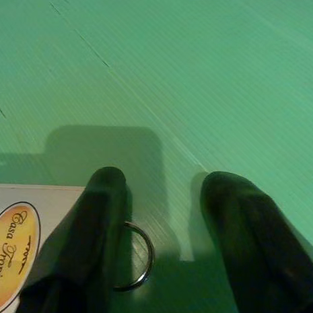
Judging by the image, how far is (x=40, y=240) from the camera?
0.10m

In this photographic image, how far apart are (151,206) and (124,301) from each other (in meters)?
0.04

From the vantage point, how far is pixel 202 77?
0.447 feet

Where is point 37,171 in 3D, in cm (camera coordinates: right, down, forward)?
(-5.1, 0.7, 11.5)

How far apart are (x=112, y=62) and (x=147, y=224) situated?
85 mm

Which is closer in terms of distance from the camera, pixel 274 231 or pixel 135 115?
pixel 274 231

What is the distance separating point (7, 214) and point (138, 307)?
0.198 ft

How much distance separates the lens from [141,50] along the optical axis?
144 millimetres

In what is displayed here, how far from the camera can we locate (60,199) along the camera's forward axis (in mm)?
109

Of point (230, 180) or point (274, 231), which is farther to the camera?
point (230, 180)

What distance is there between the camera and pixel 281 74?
0.450 ft

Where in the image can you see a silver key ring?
[134, 256]

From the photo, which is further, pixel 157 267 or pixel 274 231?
pixel 157 267

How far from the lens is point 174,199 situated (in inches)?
4.35

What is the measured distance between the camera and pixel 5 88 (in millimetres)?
135

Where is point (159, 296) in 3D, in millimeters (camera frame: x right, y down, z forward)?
(1, 50, 96)

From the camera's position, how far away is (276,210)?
73 mm

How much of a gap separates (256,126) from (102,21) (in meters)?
0.10
